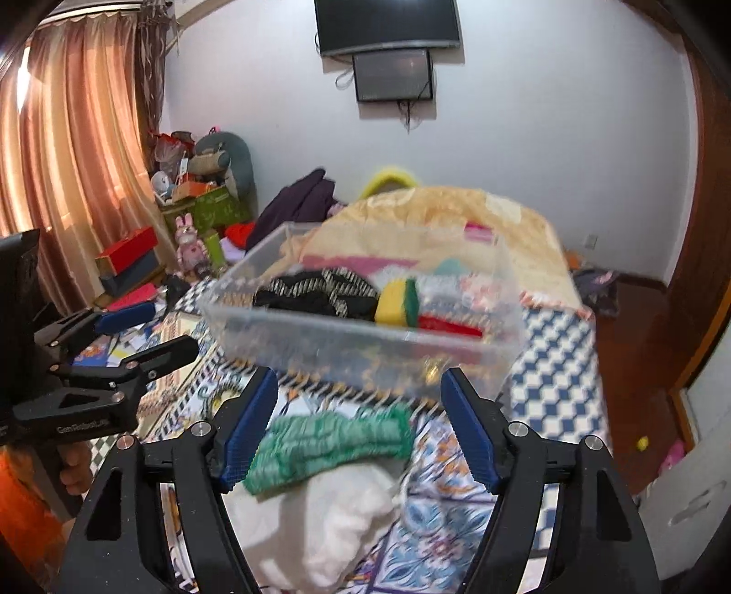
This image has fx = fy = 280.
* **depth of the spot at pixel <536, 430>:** 0.17 meters
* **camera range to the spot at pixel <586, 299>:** 1.09 meters
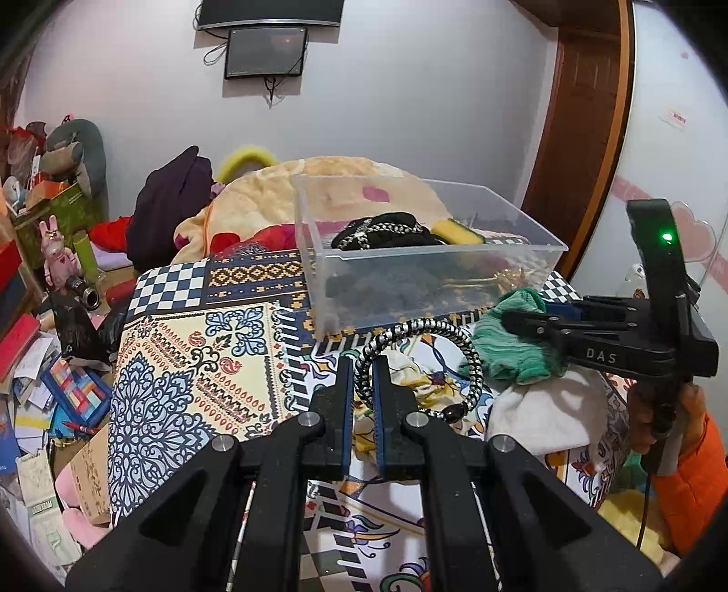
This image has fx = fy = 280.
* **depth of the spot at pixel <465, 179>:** 1.86 meters
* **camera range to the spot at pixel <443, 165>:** 1.73 meters
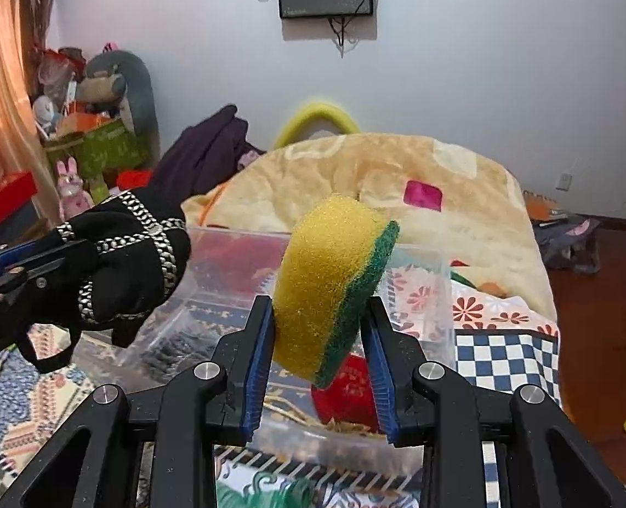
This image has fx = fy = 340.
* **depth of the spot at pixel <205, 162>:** 0.85 meters
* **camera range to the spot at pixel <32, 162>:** 1.24 meters
